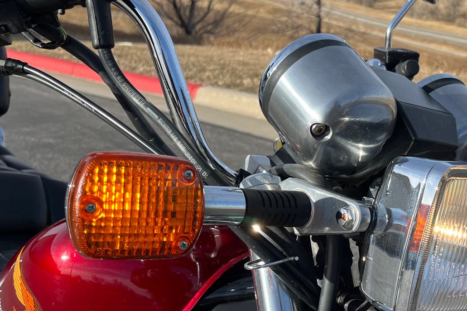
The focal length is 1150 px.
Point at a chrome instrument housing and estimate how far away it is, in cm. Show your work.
Position in the image: (326, 105)
Endpoints: (283, 50), (370, 159)
Size in pixels = √((370 - 283)² + (159 - 50)²) = 139 px
Real size ≈ 11.1 cm
Depth = focal length · real size / size in pixels = 1150 · 11.1 / 139 = 91.8 cm
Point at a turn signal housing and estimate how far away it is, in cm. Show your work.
Position in the image: (135, 205)
Endpoints: (67, 207), (203, 205)
Size in pixels = √((203 - 67)² + (207 - 205)²) = 136 px
Real size ≈ 9.9 cm
Depth = focal length · real size / size in pixels = 1150 · 9.9 / 136 = 83.7 cm
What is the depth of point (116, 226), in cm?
83.4
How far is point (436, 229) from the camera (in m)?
0.889
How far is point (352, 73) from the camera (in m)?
0.915
